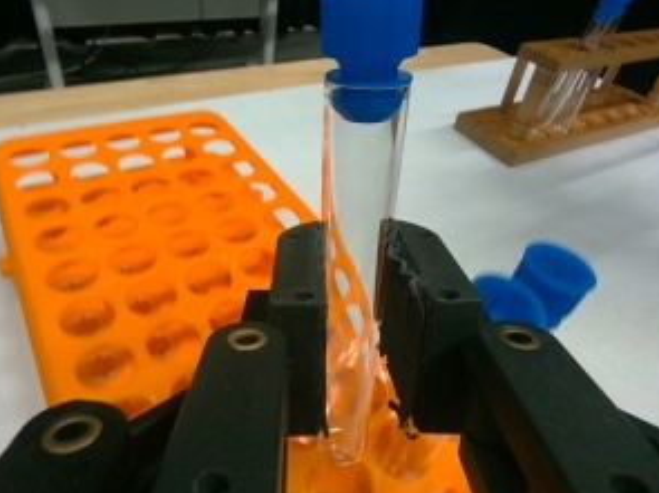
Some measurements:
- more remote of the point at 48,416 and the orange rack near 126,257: the orange rack near 126,257
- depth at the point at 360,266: 8cm
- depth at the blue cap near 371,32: 6cm
